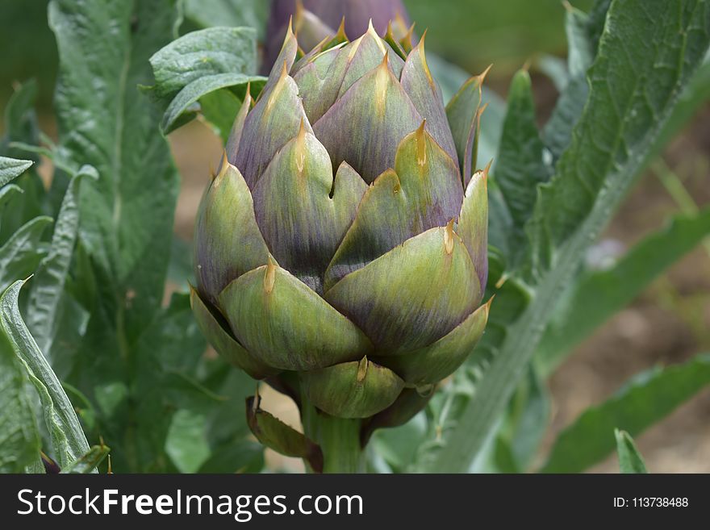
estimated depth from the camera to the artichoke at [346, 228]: 0.397m
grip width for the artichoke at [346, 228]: 0.080m
